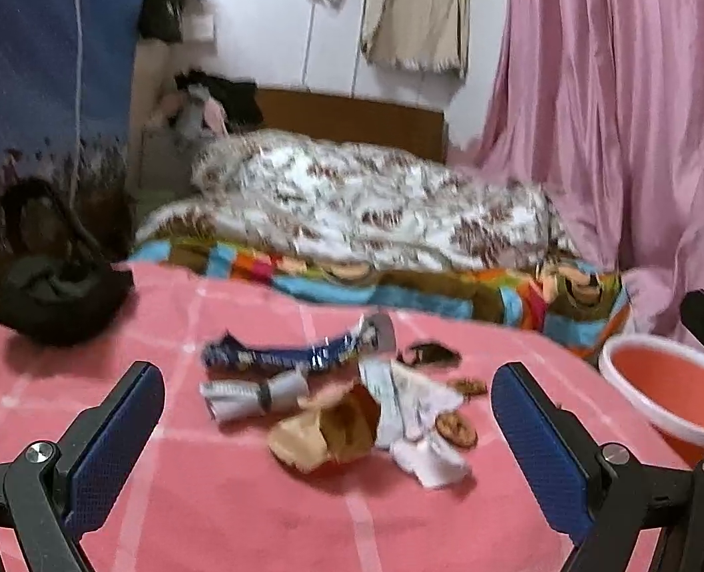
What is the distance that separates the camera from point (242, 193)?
49.34 inches

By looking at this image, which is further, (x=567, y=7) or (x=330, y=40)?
(x=330, y=40)

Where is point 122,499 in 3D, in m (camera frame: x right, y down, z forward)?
(-0.104, 0.104, 0.151)

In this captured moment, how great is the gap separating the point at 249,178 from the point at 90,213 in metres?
0.59

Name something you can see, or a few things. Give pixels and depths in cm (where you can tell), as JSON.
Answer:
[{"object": "blue wrapper", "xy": [282, 354], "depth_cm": 28.0}, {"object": "rolled white paper", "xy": [249, 394], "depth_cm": 22.7}, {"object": "pink curtain", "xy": [689, 68]}, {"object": "pink checked cloth", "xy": [222, 568], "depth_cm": 13.8}, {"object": "floral quilt", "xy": [375, 201], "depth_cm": 116.4}, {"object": "white wrapper", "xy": [415, 414], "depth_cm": 25.4}]

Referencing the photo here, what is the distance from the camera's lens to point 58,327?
0.22 meters

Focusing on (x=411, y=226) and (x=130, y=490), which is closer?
(x=130, y=490)

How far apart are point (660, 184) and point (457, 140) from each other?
180.9cm

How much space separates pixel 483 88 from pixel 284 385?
2512mm

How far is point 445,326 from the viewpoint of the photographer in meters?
0.41

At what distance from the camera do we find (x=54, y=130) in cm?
85.6

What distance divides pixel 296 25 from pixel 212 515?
2.81m

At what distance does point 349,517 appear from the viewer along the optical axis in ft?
0.58

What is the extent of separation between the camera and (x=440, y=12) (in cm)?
230.3

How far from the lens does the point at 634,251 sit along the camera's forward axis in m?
1.11

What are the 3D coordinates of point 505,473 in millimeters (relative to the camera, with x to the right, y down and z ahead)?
(89, 109, 206)

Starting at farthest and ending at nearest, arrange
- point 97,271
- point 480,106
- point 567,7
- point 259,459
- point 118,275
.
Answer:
point 480,106, point 567,7, point 118,275, point 97,271, point 259,459

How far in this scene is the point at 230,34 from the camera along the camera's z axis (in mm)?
2222
